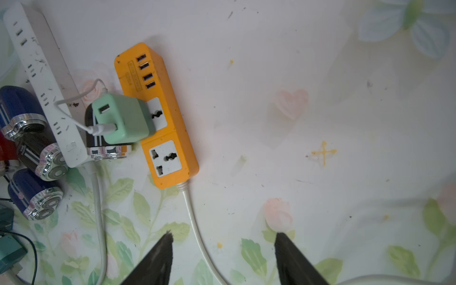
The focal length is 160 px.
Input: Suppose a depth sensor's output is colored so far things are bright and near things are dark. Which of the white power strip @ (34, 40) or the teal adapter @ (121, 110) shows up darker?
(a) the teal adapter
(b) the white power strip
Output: (a)
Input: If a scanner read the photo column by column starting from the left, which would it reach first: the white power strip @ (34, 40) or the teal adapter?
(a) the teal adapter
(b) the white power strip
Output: (b)
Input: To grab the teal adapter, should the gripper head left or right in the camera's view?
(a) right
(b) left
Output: (b)
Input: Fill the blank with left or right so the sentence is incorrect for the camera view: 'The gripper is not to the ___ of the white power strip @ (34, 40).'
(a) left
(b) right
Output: (b)
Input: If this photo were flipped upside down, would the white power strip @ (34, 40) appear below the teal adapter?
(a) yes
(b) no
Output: (a)
